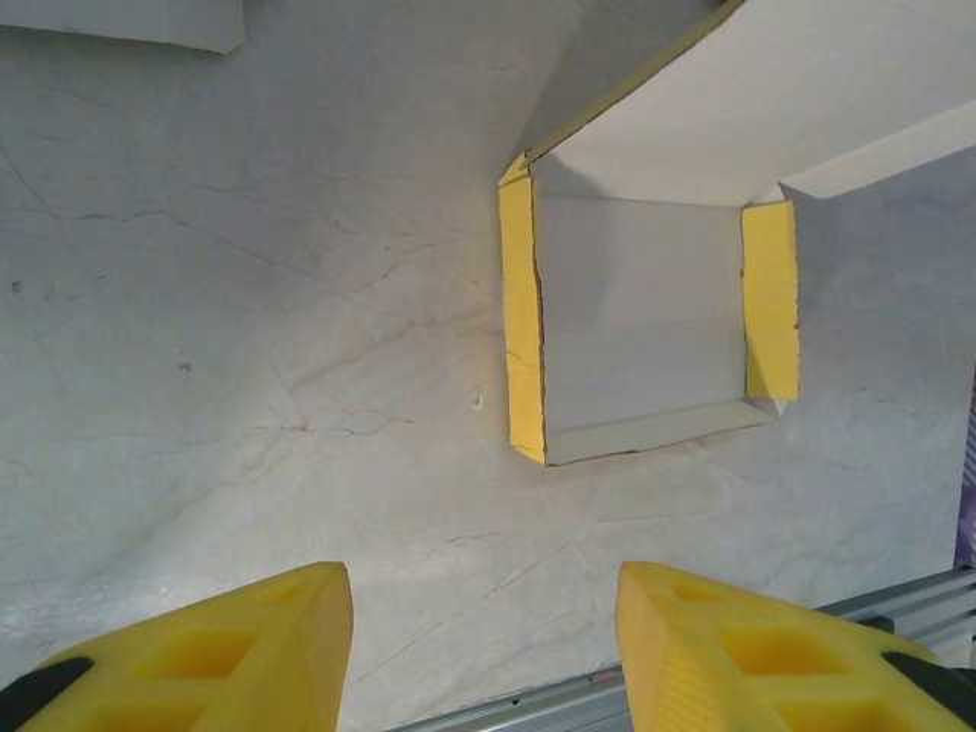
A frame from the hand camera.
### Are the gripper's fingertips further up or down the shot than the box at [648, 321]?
down

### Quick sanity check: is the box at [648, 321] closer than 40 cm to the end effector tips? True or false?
true

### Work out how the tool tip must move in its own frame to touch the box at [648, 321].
10.3 cm to the right; 6.1 cm down; 27.0 cm forward

